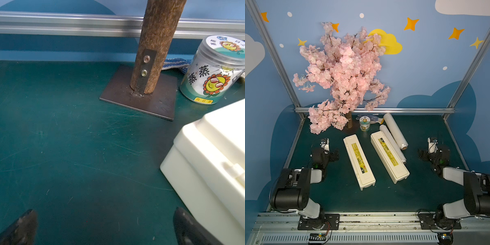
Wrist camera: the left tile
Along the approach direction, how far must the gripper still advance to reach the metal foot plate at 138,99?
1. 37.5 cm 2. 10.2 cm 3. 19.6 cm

3

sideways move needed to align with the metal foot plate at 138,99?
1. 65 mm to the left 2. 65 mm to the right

2

